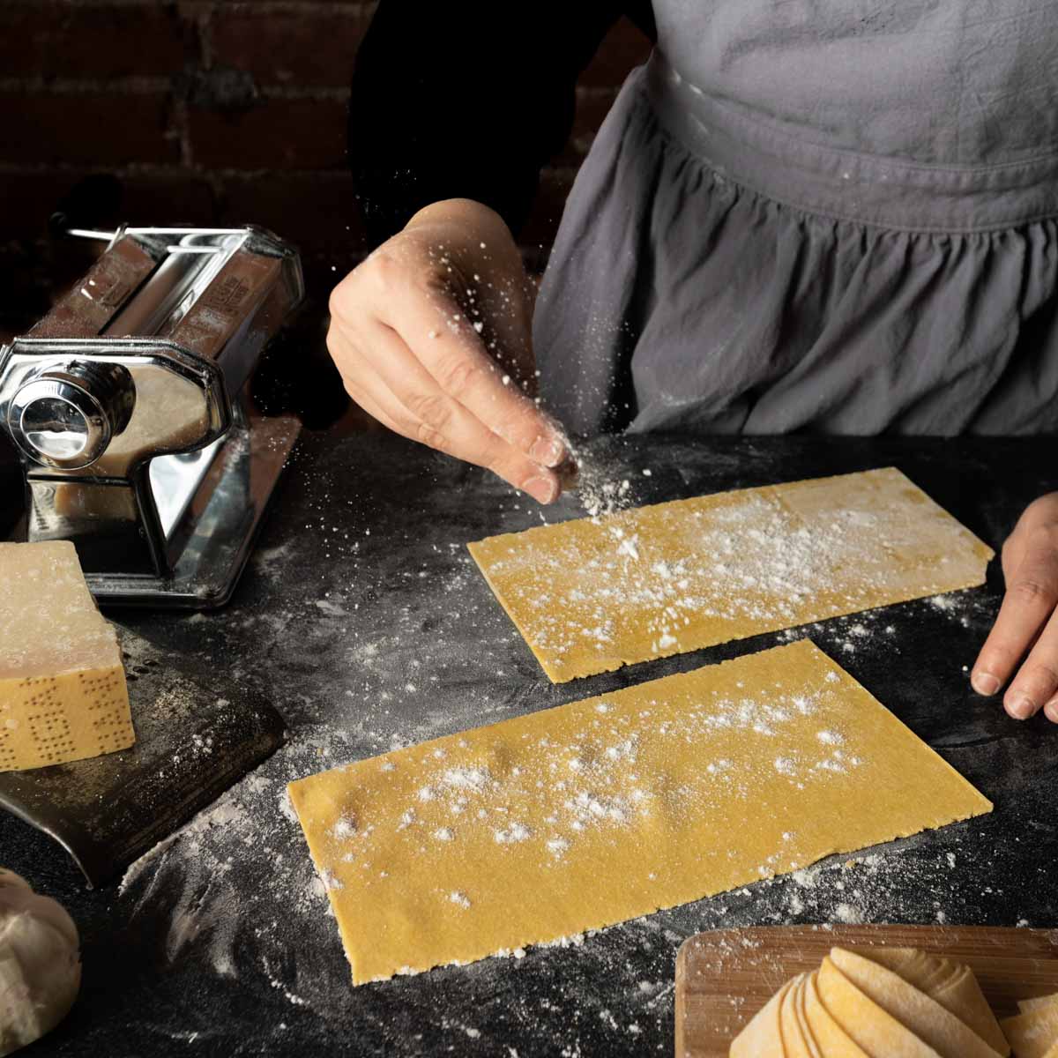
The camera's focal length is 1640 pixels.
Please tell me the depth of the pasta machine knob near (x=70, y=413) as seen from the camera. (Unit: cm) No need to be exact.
Close to 72 centimeters.
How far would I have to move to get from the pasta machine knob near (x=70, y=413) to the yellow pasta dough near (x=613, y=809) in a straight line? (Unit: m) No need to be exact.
It's about 0.29 meters.
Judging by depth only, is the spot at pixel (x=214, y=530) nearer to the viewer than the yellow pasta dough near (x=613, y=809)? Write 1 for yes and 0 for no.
0
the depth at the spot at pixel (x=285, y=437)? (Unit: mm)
Depth: 921 millimeters.
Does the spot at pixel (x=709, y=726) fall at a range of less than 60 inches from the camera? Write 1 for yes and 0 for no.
1
